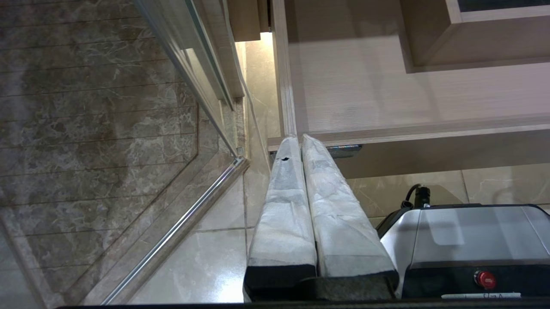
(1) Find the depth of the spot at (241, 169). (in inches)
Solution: 26.9
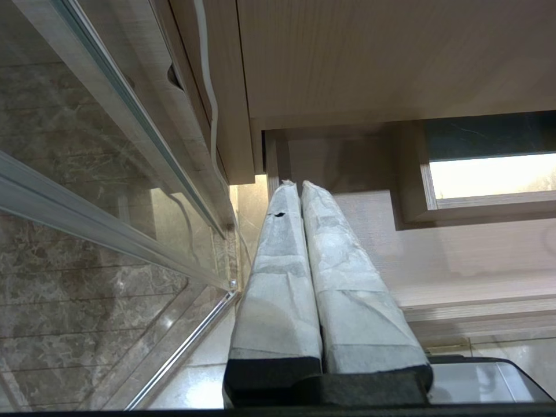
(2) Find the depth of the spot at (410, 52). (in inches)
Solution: 15.9
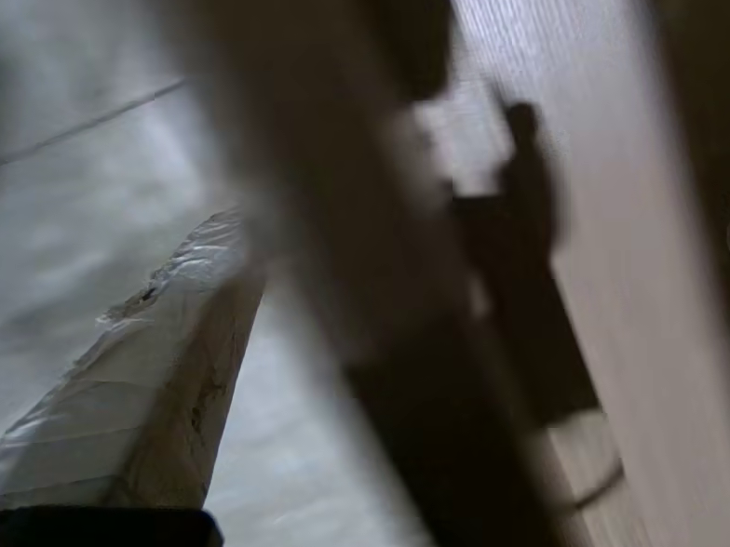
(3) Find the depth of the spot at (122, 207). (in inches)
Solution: 21.9
